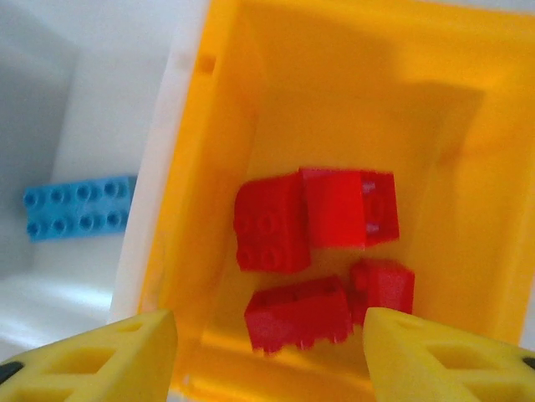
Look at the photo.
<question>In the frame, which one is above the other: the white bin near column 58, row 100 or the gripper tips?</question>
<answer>The white bin near column 58, row 100</answer>
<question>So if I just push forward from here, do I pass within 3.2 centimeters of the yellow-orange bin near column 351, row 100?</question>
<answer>No</answer>
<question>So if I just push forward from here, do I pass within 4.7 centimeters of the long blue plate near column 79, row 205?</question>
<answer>No</answer>
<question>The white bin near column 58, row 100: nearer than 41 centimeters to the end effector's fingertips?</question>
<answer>Yes</answer>
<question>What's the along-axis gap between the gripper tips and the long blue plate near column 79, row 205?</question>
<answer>Around 8.9 centimeters</answer>
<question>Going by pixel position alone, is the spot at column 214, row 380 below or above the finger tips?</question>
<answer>Below</answer>
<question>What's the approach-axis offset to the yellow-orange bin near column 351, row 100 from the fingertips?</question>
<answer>Around 11.2 centimeters</answer>
